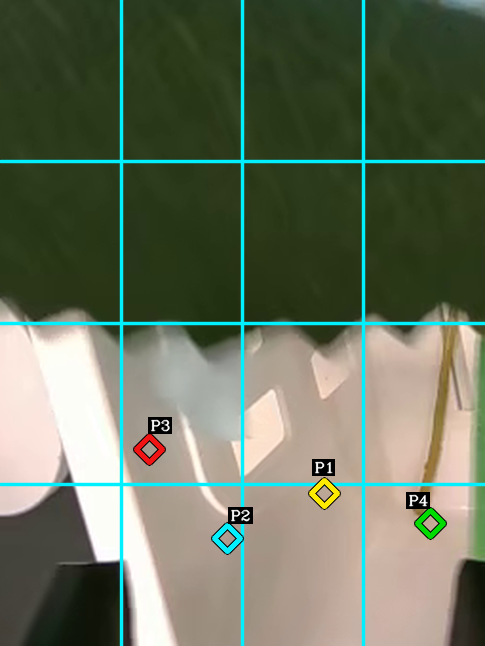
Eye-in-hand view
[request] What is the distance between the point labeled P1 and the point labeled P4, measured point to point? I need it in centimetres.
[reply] 4.1 cm.
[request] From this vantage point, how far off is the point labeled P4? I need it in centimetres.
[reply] 23.5 cm.
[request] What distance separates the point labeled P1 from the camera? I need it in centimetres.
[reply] 21.8 cm.
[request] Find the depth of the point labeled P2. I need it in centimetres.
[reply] 18.6 cm.
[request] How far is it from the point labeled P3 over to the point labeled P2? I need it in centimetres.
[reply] 3.6 cm.
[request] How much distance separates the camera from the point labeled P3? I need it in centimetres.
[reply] 16.5 cm.
